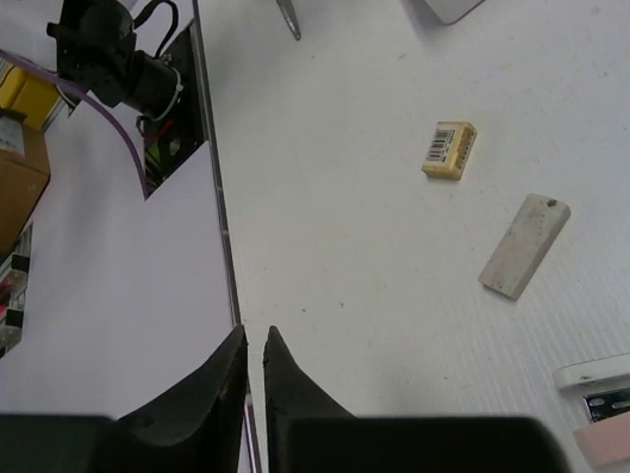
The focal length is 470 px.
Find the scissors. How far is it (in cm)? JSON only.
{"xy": [294, 31], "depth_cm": 43.4}
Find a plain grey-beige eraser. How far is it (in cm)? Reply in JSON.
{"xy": [541, 218], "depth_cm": 23.8}
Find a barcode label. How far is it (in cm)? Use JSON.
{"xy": [443, 136], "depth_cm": 28.8}
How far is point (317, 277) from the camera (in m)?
0.351
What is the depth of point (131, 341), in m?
0.519
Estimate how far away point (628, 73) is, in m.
0.236
